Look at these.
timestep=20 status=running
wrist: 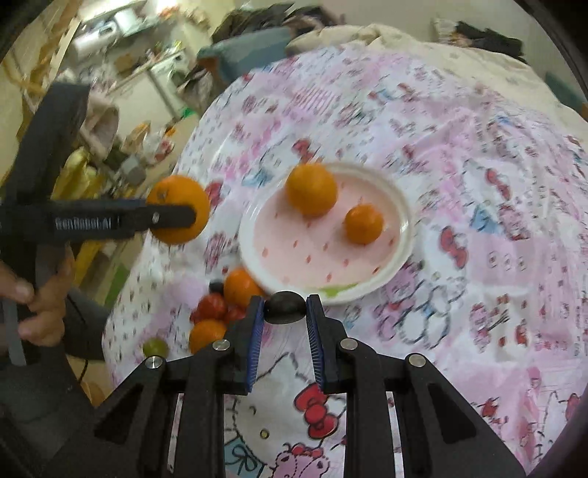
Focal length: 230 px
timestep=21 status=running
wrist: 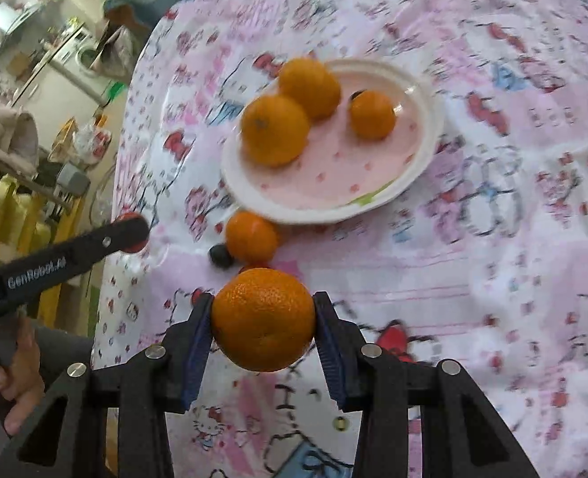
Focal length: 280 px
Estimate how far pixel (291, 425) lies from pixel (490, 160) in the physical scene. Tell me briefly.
They're about 232 millimeters apart.

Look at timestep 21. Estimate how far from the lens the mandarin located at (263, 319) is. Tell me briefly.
Around 97 millimeters.

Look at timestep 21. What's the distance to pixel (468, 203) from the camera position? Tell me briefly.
Close to 167 millimeters.

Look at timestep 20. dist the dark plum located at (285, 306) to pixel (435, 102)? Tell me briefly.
Approximately 489 millimeters.

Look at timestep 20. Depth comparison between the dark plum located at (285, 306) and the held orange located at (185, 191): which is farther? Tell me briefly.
The held orange lies farther out.

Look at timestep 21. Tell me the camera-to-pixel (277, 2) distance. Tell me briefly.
Looks like 357 millimeters.

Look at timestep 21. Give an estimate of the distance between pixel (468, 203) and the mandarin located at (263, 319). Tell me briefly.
It comes to 162 millimeters.

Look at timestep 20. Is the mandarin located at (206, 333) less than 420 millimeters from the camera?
Yep.

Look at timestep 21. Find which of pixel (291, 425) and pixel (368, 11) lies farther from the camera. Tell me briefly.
Pixel (368, 11) is deeper.

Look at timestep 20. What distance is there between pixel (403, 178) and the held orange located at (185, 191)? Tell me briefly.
The distance is about 267 millimeters.

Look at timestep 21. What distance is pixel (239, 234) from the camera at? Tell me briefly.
200 millimeters from the camera.

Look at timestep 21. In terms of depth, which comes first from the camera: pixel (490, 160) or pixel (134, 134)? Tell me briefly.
The nearer one is pixel (490, 160).

